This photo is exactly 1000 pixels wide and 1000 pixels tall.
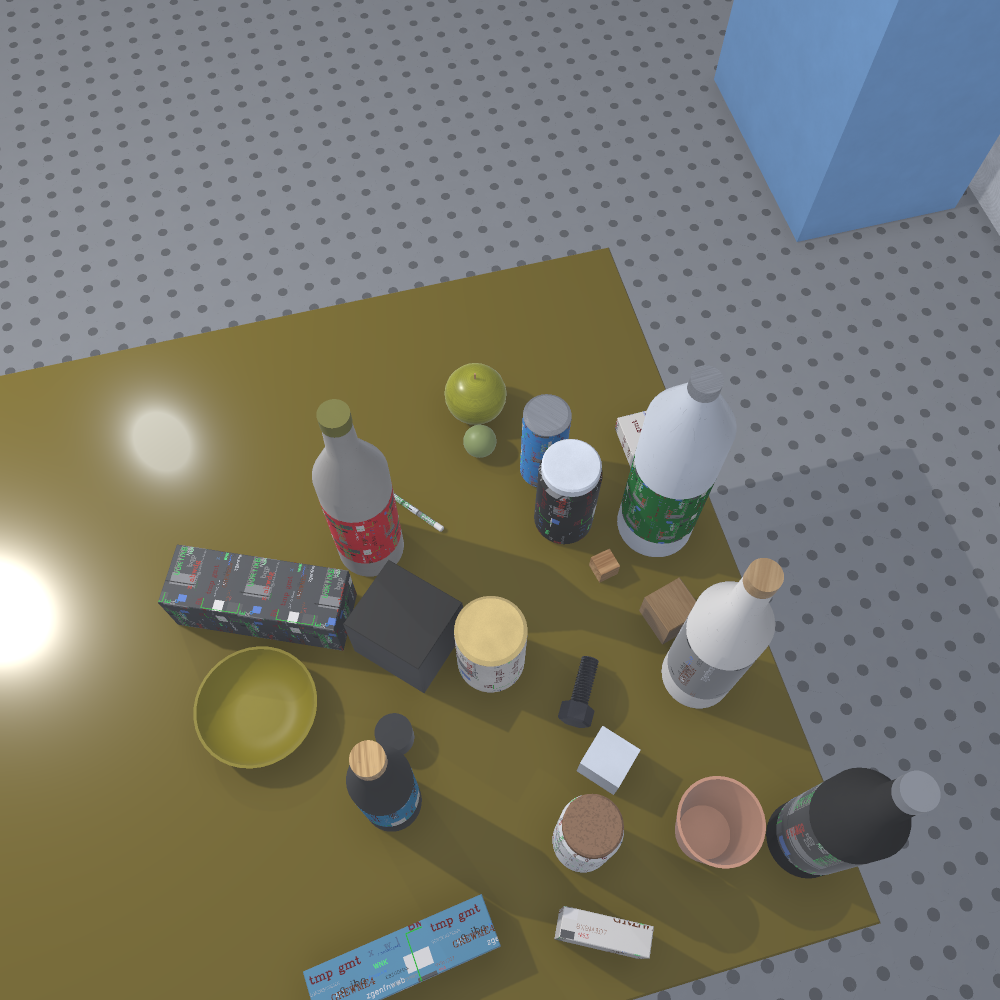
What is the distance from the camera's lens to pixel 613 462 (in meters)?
1.183

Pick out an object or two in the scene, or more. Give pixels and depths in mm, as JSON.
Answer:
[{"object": "cup", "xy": [720, 822], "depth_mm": 999}, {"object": "jar", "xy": [567, 491], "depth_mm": 1012}]

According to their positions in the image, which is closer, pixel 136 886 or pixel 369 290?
pixel 136 886

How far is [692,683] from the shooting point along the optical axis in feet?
3.233

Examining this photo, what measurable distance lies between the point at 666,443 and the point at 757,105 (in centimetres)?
153.4

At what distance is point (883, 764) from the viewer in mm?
1641

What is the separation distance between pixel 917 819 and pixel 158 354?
1.378 meters

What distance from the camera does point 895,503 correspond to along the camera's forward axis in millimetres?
1852

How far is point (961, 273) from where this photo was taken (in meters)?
2.091

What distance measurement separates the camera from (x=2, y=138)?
88.09 inches

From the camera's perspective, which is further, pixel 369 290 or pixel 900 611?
pixel 369 290

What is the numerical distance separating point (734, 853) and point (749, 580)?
32.2 cm

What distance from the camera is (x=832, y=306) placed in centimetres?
205.1

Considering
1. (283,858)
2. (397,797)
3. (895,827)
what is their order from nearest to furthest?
(895,827) < (397,797) < (283,858)

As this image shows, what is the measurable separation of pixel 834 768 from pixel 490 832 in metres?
0.866

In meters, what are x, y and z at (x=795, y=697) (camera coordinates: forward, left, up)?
(1.689, -0.513, -0.343)

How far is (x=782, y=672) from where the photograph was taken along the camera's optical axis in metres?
1.708

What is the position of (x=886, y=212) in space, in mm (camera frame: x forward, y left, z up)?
(2111, -838, 624)
